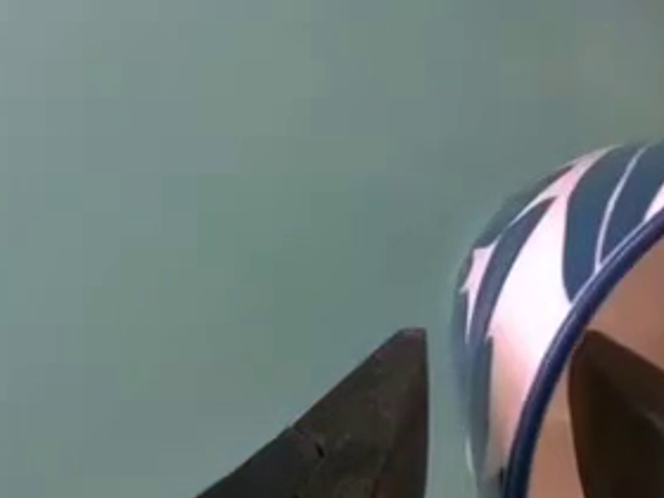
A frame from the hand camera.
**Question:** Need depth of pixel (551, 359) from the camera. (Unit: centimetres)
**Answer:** 9.2 cm

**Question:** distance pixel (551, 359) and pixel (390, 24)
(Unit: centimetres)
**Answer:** 11.2 cm

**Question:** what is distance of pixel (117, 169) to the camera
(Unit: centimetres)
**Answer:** 18.7 cm

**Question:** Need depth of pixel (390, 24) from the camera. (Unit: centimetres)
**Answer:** 18.0 cm

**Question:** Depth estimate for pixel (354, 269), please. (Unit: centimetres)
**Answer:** 18.9 cm

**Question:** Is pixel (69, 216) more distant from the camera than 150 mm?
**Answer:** Yes

